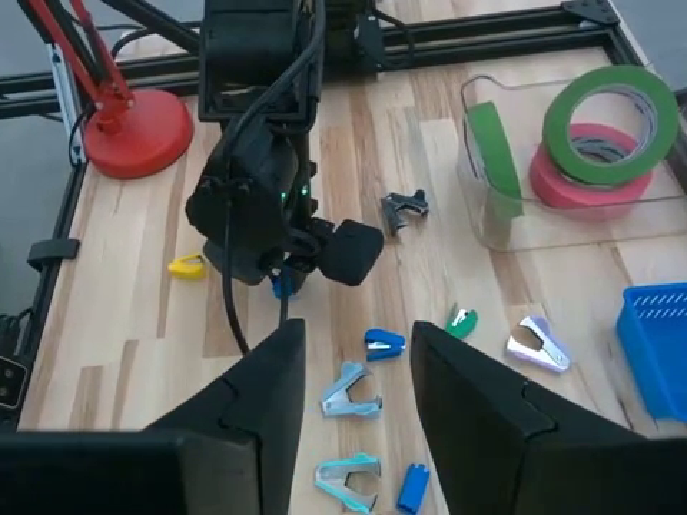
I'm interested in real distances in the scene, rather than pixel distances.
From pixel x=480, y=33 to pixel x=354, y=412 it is 570 mm.
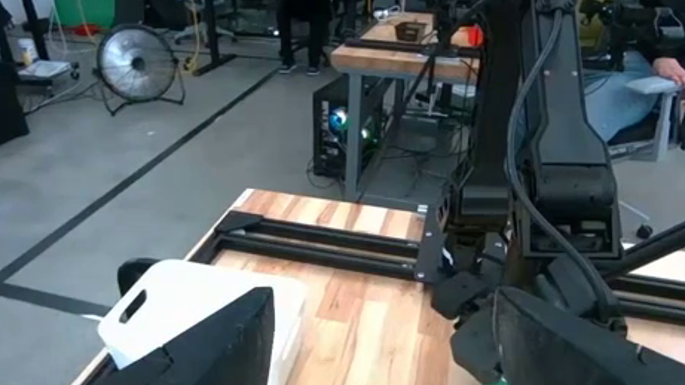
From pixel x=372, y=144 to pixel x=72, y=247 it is 1544 mm.
